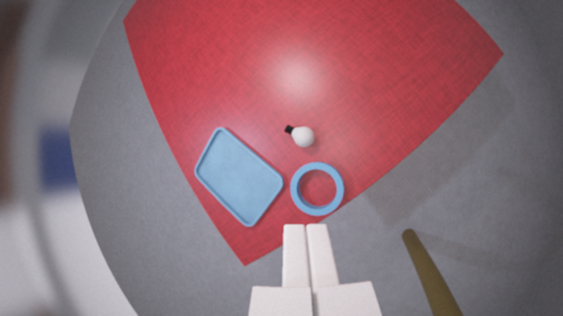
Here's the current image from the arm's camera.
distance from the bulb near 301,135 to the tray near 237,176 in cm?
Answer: 17.9 centimeters
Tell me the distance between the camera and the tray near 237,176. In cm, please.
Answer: 45.0 centimeters
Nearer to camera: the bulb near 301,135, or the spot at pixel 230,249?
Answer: The bulb near 301,135
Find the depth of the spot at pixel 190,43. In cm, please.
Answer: 50.1 centimeters
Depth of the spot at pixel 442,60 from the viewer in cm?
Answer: 28.9 centimeters
